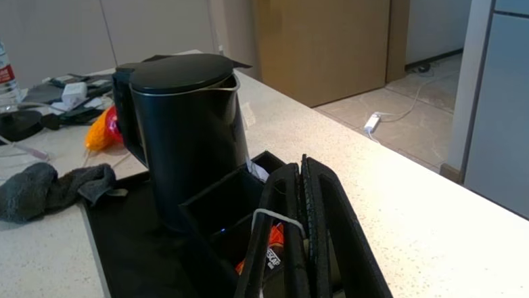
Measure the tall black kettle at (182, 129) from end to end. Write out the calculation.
Actual size ≈ 16.8 cm
Opposite edges: (171, 56), (192, 196)
Apparent size = √((192 − 171)² + (196 − 56)²) = 142 px
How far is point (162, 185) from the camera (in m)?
0.523
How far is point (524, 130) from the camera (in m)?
1.438
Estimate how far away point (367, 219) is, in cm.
53.2
